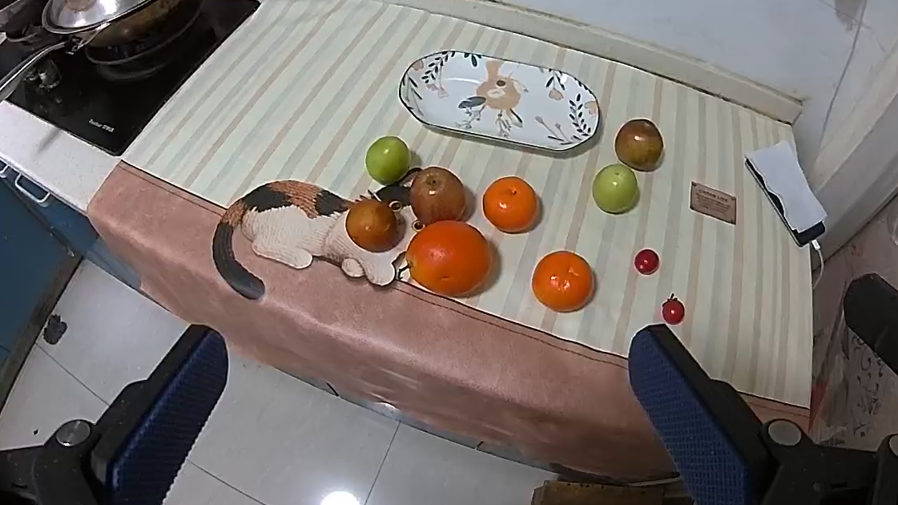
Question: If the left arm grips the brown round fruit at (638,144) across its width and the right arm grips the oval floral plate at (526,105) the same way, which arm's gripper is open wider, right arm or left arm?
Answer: Right arm.

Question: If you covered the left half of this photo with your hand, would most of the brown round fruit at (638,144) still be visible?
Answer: Yes.

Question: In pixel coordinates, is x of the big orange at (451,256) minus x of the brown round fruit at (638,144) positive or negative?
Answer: Negative.

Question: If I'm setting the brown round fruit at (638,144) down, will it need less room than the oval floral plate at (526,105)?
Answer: Yes.

